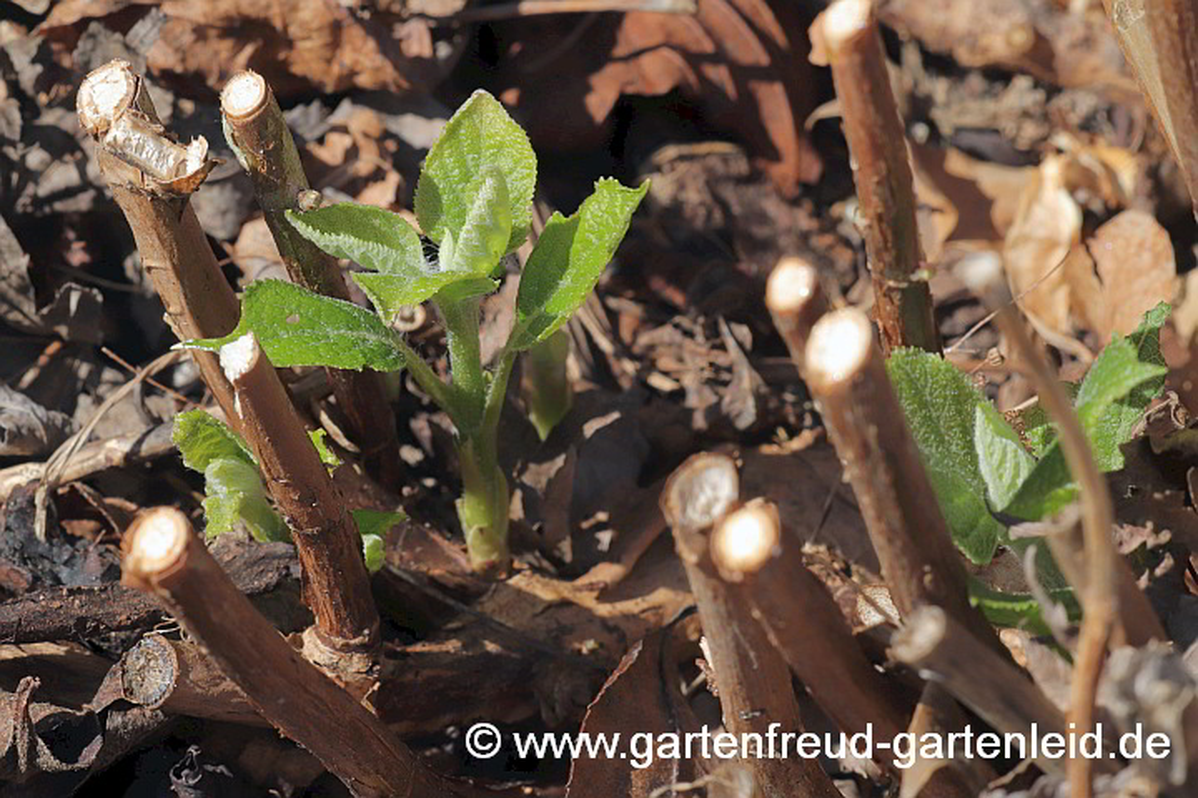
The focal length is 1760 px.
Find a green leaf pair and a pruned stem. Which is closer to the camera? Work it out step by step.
Green leaf pair: at (1000, 454), depth ≈ 31.8 cm
Pruned stem: at (301, 255), depth ≈ 36.4 cm
Comparison: 31.8 < 36.4
Answer: green leaf pair
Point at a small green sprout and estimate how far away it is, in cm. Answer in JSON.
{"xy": [456, 288], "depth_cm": 34.3}
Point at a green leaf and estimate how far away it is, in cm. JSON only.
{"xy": [310, 330], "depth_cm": 34.1}
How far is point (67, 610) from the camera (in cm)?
35.2
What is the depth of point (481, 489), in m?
0.382
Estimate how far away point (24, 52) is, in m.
0.467
